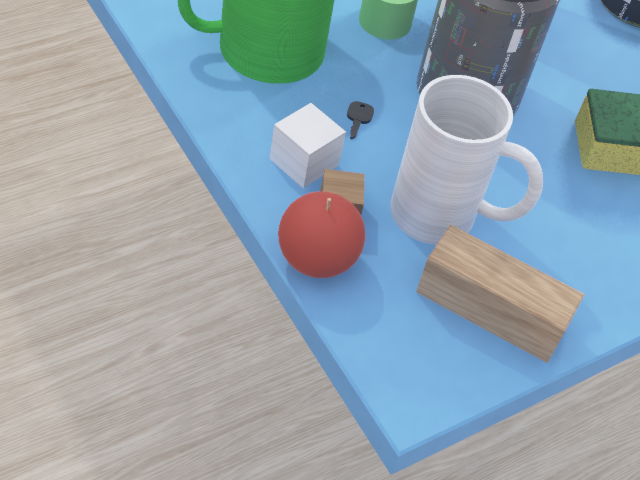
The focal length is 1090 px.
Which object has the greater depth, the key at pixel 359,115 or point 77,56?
Point 77,56
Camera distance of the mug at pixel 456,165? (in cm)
73.7 cm
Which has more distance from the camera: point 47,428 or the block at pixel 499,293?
Point 47,428
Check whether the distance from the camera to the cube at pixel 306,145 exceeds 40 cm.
Yes
